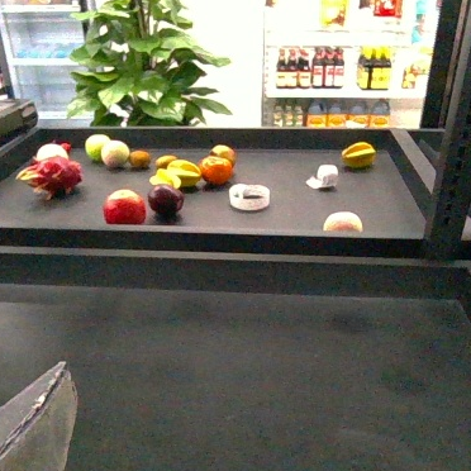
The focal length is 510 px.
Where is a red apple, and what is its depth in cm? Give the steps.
Position in the image: (124, 208)
Opposite edges: (103, 207), (144, 207)
Span in the image = 144 - 103 = 41 px
True span ~ 9.1 cm
Depth = focal length * true span / span in the image = 510 * 9.1 / 41 = 113.2 cm
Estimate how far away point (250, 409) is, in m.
0.68
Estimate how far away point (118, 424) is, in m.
0.66
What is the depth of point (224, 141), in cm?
159.0
